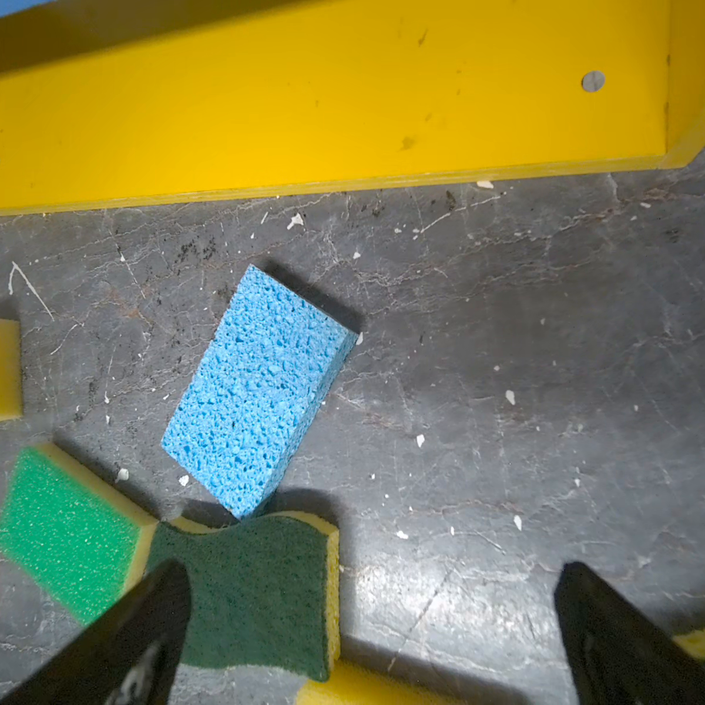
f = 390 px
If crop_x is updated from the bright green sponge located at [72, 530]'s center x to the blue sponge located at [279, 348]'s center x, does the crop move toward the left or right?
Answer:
right
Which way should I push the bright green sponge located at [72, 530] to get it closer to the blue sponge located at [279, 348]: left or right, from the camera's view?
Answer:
right
